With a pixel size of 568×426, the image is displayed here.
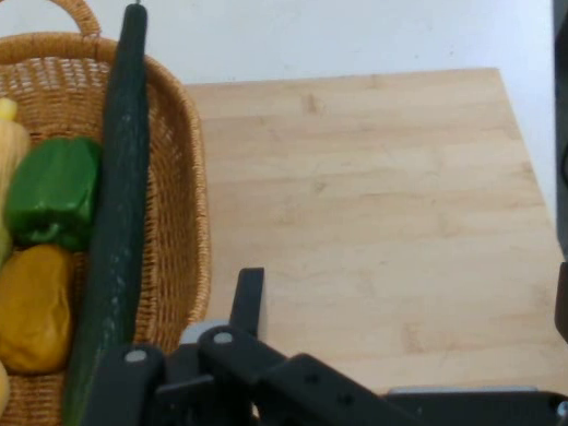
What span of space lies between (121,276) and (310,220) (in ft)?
0.54

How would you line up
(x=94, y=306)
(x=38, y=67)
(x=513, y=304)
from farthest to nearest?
1. (x=38, y=67)
2. (x=513, y=304)
3. (x=94, y=306)

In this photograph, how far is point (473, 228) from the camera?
0.55m

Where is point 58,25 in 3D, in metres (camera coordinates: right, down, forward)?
(-0.234, -0.195, 0.699)

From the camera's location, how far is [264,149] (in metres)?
0.59

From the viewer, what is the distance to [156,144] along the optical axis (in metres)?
0.59

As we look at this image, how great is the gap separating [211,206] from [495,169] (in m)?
0.25

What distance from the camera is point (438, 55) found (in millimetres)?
676

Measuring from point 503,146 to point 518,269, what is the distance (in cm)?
12.6

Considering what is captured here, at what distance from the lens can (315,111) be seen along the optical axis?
619 millimetres

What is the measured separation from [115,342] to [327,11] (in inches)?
17.05

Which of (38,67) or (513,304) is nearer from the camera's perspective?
(513,304)

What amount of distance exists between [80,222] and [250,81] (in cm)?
24.0

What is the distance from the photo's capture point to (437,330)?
19.54 inches

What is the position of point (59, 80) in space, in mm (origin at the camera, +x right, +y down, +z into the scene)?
(-201, -120, 603)

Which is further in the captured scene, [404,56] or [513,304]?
[404,56]

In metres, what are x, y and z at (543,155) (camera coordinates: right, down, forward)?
(0.236, -0.052, 0.599)

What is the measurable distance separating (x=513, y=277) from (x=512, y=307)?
2.6 centimetres

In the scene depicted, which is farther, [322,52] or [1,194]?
[322,52]

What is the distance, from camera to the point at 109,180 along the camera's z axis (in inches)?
19.56

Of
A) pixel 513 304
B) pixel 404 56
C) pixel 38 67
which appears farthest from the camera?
pixel 404 56

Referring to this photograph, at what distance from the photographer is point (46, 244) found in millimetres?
488

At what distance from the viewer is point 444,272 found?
1.718ft
